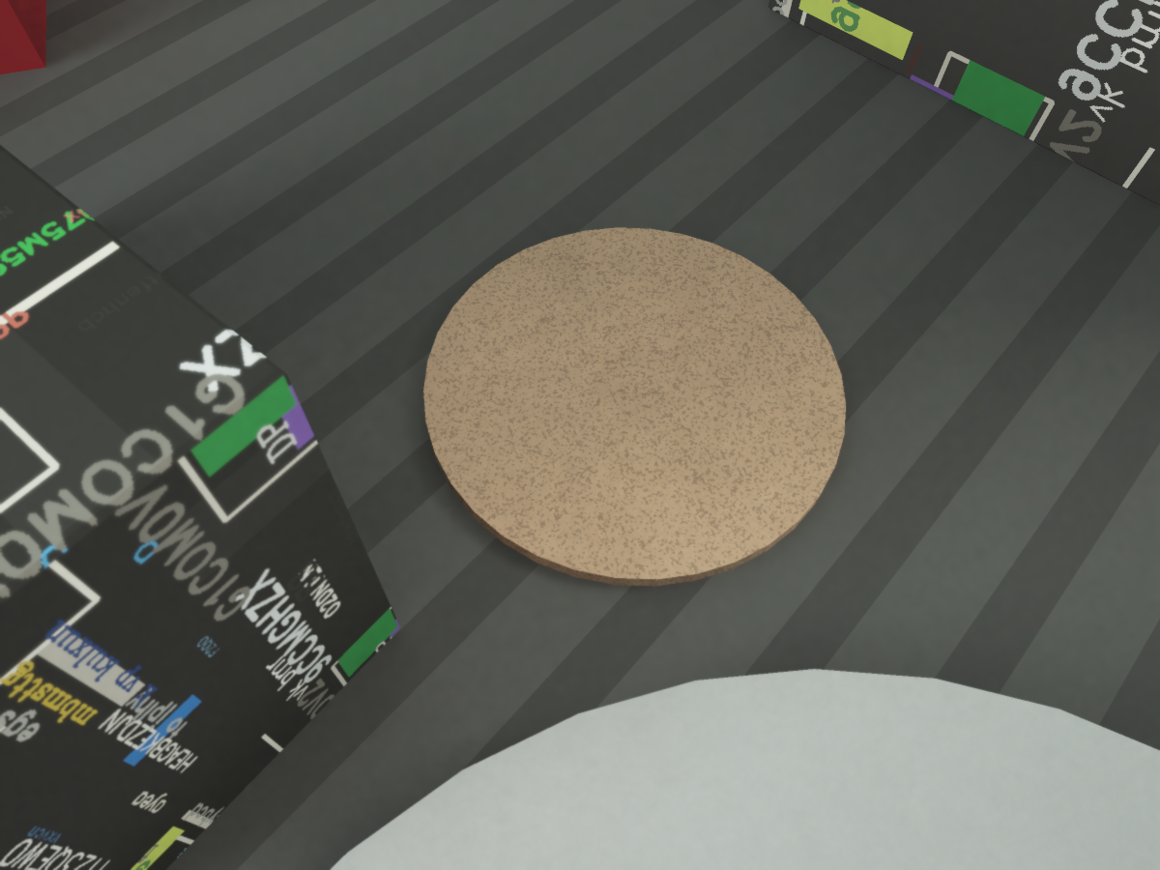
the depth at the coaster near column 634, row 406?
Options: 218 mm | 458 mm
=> 218 mm
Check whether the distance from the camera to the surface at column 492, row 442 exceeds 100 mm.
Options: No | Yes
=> Yes
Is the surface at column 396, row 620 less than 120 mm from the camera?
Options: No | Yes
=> No
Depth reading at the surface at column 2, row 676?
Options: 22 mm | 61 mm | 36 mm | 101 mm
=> 101 mm
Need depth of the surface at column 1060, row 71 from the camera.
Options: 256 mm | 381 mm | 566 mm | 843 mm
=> 256 mm
